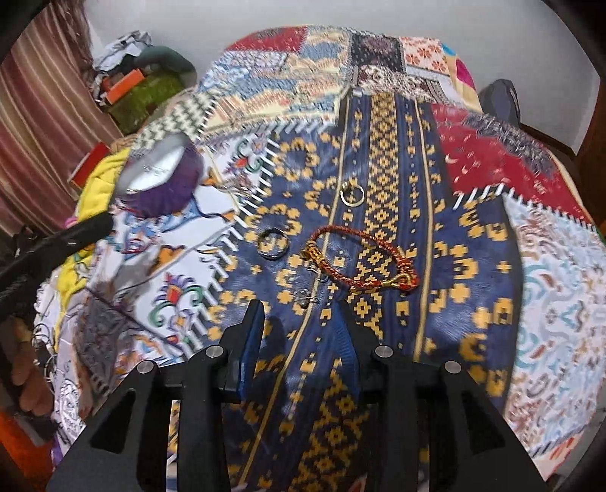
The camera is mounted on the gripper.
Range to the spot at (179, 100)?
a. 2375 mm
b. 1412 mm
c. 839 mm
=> c. 839 mm
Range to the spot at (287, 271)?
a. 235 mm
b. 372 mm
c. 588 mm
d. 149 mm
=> d. 149 mm
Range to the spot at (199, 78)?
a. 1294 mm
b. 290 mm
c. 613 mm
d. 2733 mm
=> a. 1294 mm
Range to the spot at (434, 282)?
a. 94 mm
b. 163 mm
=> a. 94 mm
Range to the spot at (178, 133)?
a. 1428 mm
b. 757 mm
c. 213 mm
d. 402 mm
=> c. 213 mm
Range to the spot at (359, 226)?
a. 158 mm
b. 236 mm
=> a. 158 mm
